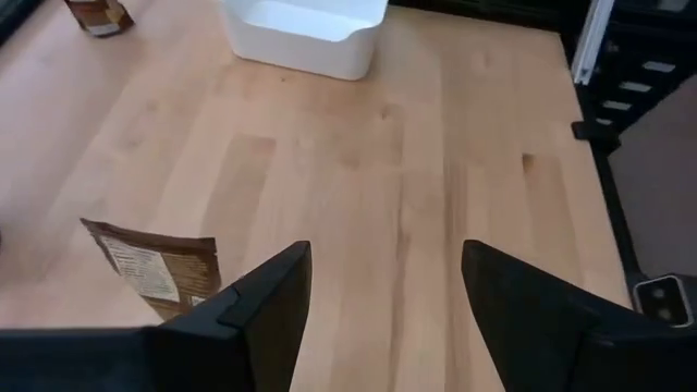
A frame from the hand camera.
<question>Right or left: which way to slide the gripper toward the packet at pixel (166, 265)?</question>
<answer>Left.</answer>
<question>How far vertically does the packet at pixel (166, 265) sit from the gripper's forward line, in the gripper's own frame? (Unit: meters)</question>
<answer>Down 0.059 m.</answer>
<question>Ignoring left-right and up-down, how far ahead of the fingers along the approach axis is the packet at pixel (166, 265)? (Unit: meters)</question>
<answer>About 0.096 m.</answer>
